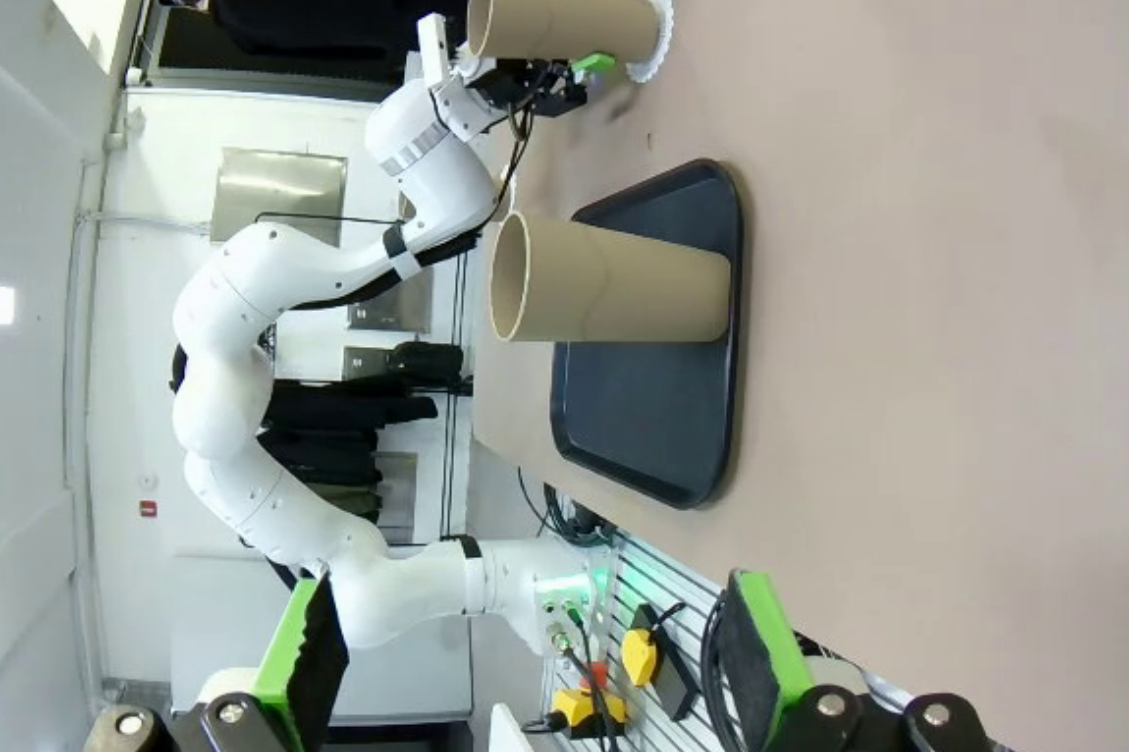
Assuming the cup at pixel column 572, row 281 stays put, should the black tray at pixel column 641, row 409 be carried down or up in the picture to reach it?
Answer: up
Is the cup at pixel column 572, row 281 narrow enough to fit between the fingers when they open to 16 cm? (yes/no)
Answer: yes
